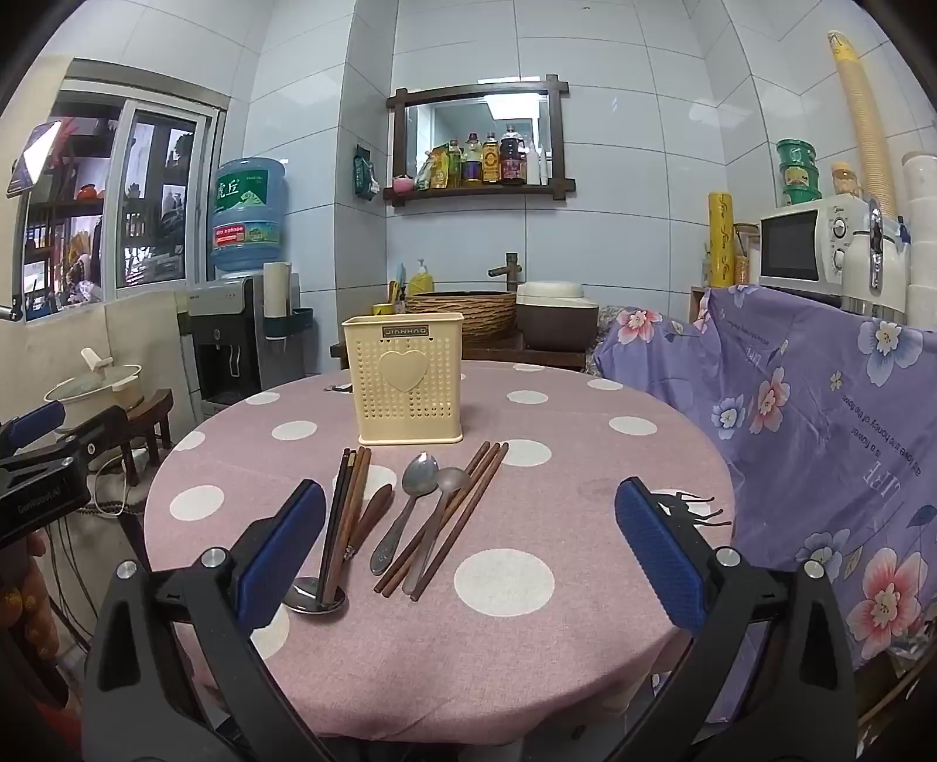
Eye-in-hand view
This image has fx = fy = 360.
Q: Looking at the picture, what's the actual width of the cream perforated utensil basket at (404, 361) in inches?
A: 5.1 inches
